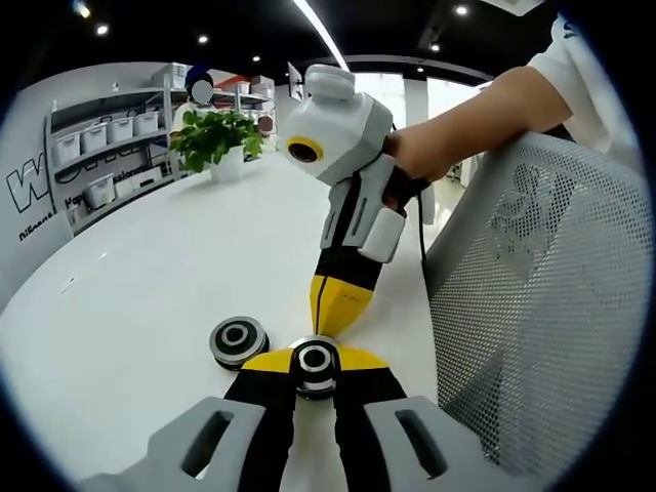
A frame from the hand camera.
the camera and the point at x=478, y=215 more than 30 cm apart? Yes or no?
No

Give me the range from the camera to the point at x=426, y=382. Measure in centimeters.
11.1 cm

Work out how far the point at x=363, y=126 is from the camera's viewpoint. Measure in centimeters.
11.9 cm

How much distance separates the camera from the point at x=454, y=111? Measure in centimeters.
14.7 cm

What distance separates the point at x=366, y=296 from the camera? Measure in centimeters.
13.2 cm

